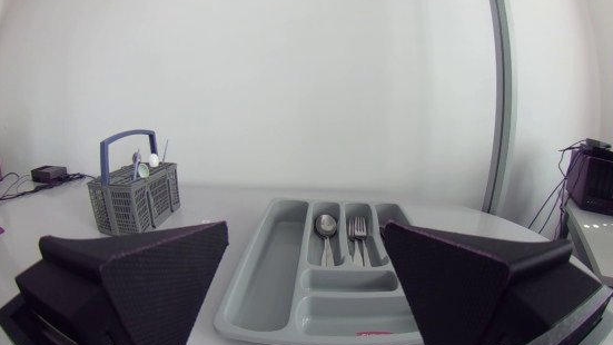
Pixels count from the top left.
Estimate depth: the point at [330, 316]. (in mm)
Around 275 millimeters.

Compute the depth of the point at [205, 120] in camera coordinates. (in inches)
Approximately 30.4 inches.

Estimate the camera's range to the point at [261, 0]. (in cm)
Roughly 67.1 centimeters.

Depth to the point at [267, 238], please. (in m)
It's 0.460 meters away.

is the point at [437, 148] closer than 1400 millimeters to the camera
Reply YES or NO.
YES

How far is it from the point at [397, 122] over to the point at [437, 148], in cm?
That's roughly 17.8 centimeters.

